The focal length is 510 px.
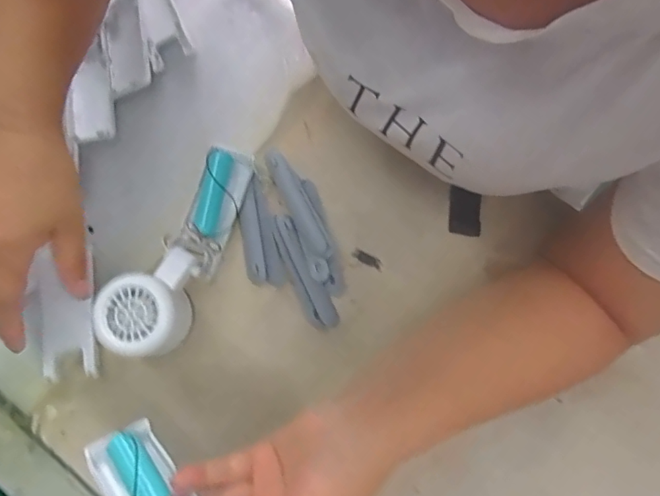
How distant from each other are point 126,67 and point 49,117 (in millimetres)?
140

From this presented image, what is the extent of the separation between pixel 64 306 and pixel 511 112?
33.2 cm

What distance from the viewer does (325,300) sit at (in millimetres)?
404

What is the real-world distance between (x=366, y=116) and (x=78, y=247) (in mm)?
209

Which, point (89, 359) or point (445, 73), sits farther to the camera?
point (89, 359)

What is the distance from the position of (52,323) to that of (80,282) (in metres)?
0.055

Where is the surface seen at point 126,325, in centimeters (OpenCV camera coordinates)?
(-13.9, 5.3, 35.1)

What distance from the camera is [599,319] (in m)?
0.323

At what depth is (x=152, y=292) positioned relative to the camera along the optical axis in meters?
0.356

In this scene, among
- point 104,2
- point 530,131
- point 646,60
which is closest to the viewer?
point 646,60

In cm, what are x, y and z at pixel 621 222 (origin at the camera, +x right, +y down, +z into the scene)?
(17.0, -1.5, 30.0)

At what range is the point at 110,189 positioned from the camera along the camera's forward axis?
425 millimetres

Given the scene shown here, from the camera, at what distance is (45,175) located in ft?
1.091

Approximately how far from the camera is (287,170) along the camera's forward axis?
41.7 centimetres

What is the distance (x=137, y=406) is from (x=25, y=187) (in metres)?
0.188

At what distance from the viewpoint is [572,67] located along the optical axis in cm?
23.5

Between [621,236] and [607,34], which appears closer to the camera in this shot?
[607,34]

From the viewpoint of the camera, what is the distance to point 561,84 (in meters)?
0.243

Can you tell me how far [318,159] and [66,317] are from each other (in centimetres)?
23.2

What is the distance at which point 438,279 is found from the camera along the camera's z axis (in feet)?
1.335

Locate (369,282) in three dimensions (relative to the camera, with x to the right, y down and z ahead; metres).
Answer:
(0.032, 0.027, 0.411)

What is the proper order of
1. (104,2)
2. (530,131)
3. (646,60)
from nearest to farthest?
(646,60), (530,131), (104,2)

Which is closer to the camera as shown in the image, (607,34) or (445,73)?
(607,34)
